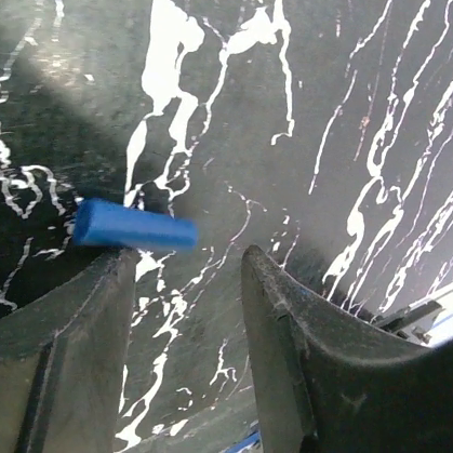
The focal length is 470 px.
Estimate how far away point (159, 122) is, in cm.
13.3
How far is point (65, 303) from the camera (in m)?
0.094
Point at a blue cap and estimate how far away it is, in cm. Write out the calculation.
Location: (110, 225)
Endpoints: (134, 246), (137, 210)
Span in the image = √((137 − 134)² + (246 − 210)²) = 36 px
Physical span ≈ 1.1 cm
Distance = focal length × physical span / span in the image = 470 × 1.1 / 36 = 14.4 cm
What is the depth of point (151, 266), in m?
0.162
